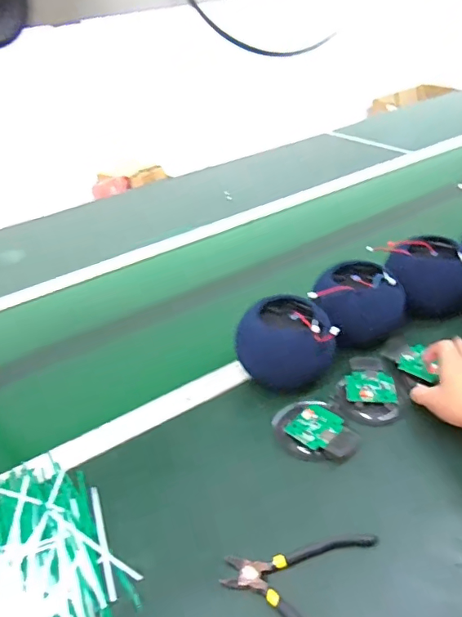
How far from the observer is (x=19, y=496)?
0.515m

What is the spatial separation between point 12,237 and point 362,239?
86.3cm

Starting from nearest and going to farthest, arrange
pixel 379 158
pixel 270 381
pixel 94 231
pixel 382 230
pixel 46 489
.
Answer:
pixel 46 489
pixel 270 381
pixel 382 230
pixel 94 231
pixel 379 158

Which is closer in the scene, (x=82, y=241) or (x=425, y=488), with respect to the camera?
(x=425, y=488)

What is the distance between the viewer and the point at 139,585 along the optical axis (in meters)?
0.437

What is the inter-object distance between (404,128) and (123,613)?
1.850m

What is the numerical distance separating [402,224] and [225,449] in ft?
2.297

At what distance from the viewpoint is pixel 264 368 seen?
2.062 feet

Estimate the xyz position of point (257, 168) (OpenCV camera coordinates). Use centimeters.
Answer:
(7.2, -38.3, 126.7)

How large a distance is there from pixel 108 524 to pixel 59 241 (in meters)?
0.811

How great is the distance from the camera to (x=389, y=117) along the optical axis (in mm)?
1787

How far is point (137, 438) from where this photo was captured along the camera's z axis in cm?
58.7

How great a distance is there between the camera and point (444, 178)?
0.962 metres

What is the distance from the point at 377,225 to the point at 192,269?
0.443m

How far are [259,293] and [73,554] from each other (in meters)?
0.789

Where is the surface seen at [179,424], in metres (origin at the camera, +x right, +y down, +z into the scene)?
(-0.069, 0.154, 0.598)

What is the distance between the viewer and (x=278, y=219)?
1102mm

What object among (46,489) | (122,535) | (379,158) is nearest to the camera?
(122,535)

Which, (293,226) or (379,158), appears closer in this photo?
(293,226)

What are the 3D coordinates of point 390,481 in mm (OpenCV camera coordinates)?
(184, 200, 520)

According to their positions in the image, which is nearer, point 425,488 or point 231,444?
point 425,488

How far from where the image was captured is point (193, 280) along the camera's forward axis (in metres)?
1.125

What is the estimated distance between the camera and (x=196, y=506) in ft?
1.687
